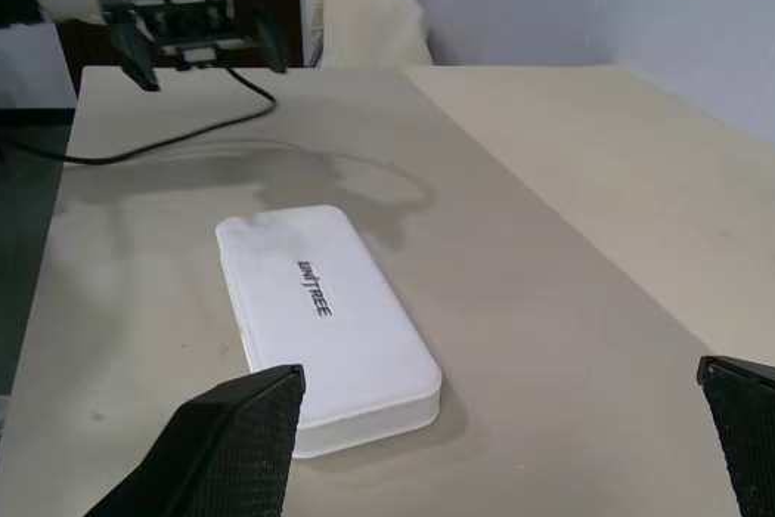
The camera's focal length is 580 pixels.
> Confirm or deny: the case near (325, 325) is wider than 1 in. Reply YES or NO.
YES.
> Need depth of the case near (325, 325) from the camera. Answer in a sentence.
The case near (325, 325) is at a depth of 11.4 in.
